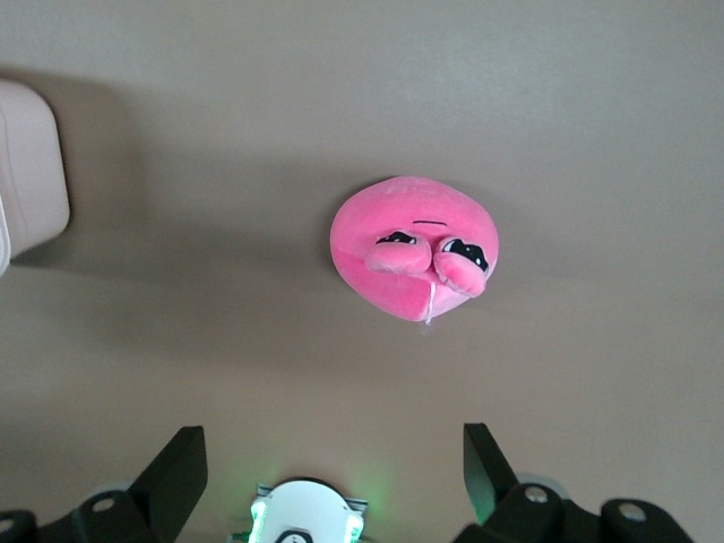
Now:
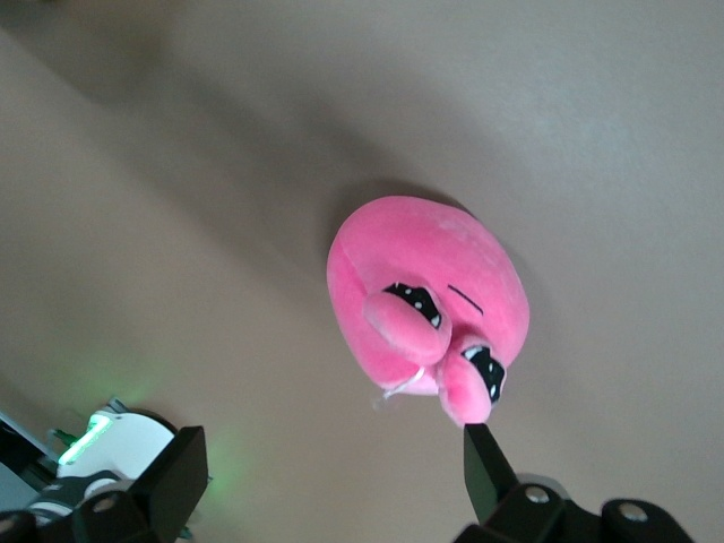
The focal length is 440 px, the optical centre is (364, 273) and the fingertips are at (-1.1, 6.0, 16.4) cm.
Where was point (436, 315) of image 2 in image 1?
[411, 239]
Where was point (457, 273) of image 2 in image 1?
[413, 211]
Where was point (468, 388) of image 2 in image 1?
[458, 266]
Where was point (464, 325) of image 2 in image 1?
[437, 237]
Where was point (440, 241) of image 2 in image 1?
[391, 200]
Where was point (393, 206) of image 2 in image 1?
[352, 202]
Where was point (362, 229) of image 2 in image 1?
[342, 227]
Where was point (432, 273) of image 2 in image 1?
[398, 221]
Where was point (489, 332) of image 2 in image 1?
[457, 232]
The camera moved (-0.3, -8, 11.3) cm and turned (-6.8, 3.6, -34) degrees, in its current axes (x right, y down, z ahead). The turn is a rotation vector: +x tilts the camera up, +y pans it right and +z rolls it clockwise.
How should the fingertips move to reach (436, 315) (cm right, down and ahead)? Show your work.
Same point in image 1: (411, 239)
Lens distortion: small
With the camera's turn undone = (411, 239) rotated by (6.8, -3.6, 34) degrees = (411, 214)
Parallax in y = 214 - 315 = -101 px
Pixels from centre = 214 - 273 = -59 px
Depth = (focal length * move down - pixels from centre * move ahead) / parallax = (440 * (-8) - (-59) * 11.3) / (-101) = (-3520 - (-666.7)) / (-101) = -2853.3 / (-101) = 28.3 cm
Right of the camera = (x - centre x) * depth / focal length = (436 - 364) * 28.3 / 440 = 4.6 cm
Down from the camera = (y - centre y) * depth / focal length = (315 - 273) * 28.3 / 440 = 2.7 cm
Offset = (right, down, depth) - fingertips = (4.6, 2.7, 28.3) - (-1.1, 6.0, 16.4) = (5.7, -3.3, 11.9) cm
Between the fingers? no
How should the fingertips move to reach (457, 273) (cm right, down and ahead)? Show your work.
Same point in image 1: (413, 211)
Lens distortion: small
With the camera's turn undone = (413, 211) rotated by (6.8, -3.6, 34) degrees = (429, 191)
Parallax in y = 191 - 273 = -82 px
Pixels from centre = 191 - 273 = -82 px
Depth = (focal length * move down - pixels from centre * move ahead) / parallax = (440 * (-8) - (-82) * 11.3) / (-82) = (-3520 - (-926.6)) / (-82) = -2593.4 / (-82) = 31.6 cm
Right of the camera = (x - centre x) * depth / focal length = (457 - 364) * 31.6 / 440 = 6.7 cm
Down from the camera = (y - centre y) * depth / focal length = (273 - 273) * 31.6 / 440 = 0.0 cm
Offset = (right, down, depth) - fingertips = (6.7, 0.0, 31.6) - (-1.1, 6.0, 16.4) = (7.8, -6.0, 15.2) cm
Between the fingers? no
